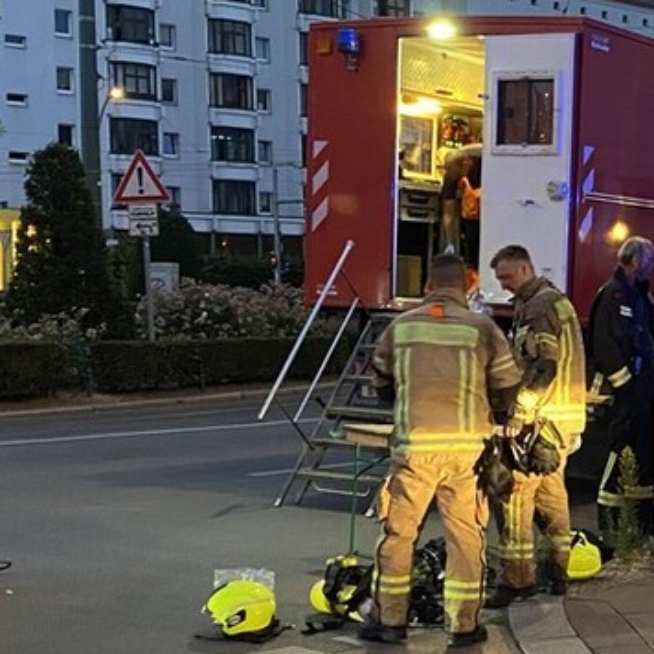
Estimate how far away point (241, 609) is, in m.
6.359
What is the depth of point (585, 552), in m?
7.320
